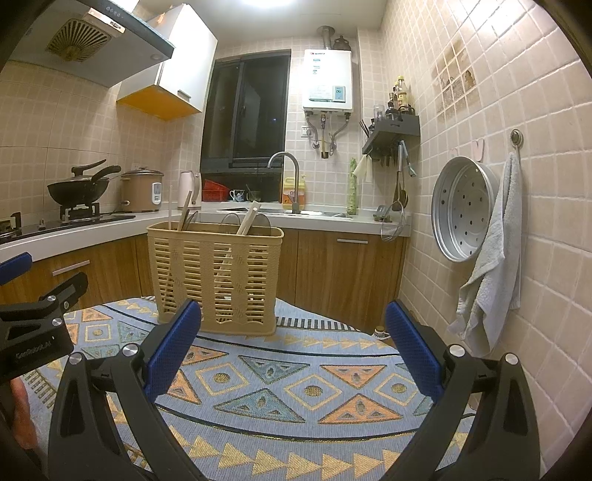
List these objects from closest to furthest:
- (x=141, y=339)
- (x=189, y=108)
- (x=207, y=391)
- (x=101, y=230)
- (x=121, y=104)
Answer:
(x=207, y=391)
(x=141, y=339)
(x=101, y=230)
(x=121, y=104)
(x=189, y=108)

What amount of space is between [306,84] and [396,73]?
24.60 inches

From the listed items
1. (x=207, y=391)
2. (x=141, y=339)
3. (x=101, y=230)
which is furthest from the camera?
(x=101, y=230)

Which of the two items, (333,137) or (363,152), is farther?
(333,137)

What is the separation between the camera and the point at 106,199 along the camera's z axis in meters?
0.951

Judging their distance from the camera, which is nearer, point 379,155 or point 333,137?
point 379,155

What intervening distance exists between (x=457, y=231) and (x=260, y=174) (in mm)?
1415

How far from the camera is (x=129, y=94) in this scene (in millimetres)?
828

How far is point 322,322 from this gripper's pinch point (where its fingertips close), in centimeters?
24.9

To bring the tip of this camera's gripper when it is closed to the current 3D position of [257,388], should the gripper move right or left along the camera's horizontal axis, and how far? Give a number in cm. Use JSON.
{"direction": "left", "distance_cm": 4.1}

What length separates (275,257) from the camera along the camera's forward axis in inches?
11.27

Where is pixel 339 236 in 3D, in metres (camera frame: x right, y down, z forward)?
(0.200, -0.019, 1.025)

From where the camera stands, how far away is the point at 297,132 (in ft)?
4.977

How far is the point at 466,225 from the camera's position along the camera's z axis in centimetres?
49.0

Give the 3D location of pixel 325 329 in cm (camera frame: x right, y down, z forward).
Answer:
(4.8, 13.7, 33.4)

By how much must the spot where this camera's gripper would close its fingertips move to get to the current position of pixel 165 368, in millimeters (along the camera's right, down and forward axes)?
(-48, 10, -66)

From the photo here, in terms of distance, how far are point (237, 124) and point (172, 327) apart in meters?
1.865

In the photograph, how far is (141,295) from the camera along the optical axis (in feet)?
2.332

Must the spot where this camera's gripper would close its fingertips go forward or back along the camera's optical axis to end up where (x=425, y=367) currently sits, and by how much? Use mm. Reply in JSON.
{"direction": "back", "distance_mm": 65}

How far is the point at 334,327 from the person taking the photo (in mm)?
340

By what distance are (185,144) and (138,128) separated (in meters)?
0.398

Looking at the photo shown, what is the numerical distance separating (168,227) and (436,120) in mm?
883

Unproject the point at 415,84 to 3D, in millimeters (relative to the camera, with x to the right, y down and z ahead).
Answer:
(548, -714, 748)

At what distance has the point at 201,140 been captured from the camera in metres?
1.621

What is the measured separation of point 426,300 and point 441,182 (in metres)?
0.427

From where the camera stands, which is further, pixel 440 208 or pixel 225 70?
pixel 225 70

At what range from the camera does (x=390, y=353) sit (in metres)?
0.272
